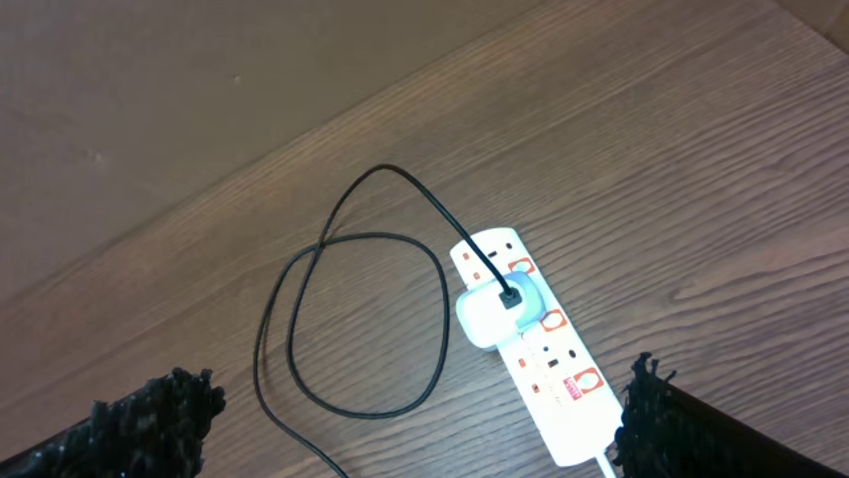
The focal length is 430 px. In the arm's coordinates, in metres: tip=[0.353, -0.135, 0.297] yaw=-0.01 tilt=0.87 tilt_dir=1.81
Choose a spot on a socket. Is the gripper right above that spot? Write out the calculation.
Socket: pixel (572, 389)
Where the gripper would land: (522, 414)
Gap right in the image ≈ 0.042 m
Gap up in the image ≈ 0.017 m
Image right, in the arm's axes = (cos(yaw), sin(yaw)) = (cos(-0.01), sin(-0.01)) = (1.000, -0.010)
Image up, in the arm's axes = (-sin(yaw), cos(yaw)) = (0.010, 1.000)
Move = gap right × image right + gap up × image up = 0.042 × (1.000, -0.010) + 0.017 × (0.010, 1.000) = (0.042, 0.017) m
Target = tip + move = (0.353, -0.135) + (0.042, 0.017) = (0.395, -0.118) m
Length of the move = √(0.042² + 0.017²) = 0.045 m
Lined up (within 0.02 m)? 0.045 ≥ 0.02, so no
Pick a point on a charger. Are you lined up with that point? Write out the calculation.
Charger: pixel (508, 298)
Where the gripper would land: (522, 414)
Gap right in the image ≈ 0.000 m
Gap up in the image ≈ 0.085 m
Image right, in the arm's axes = (cos(yaw), sin(yaw)) = (cos(-0.01), sin(-0.01)) = (1.000, -0.010)
Image up, in the arm's axes = (-sin(yaw), cos(yaw)) = (0.010, 1.000)
Move = gap right × image right + gap up × image up = 0.000 × (1.000, -0.010) + 0.085 × (0.010, 1.000) = (0.001, 0.085) m
Target = tip + move = (0.353, -0.135) + (0.001, 0.085) = (0.354, -0.050) m
Length of the move = √(0.001² + 0.085²) = 0.085 m
Lined up (within 0.02 m)? 0.085 ≥ 0.02, so no
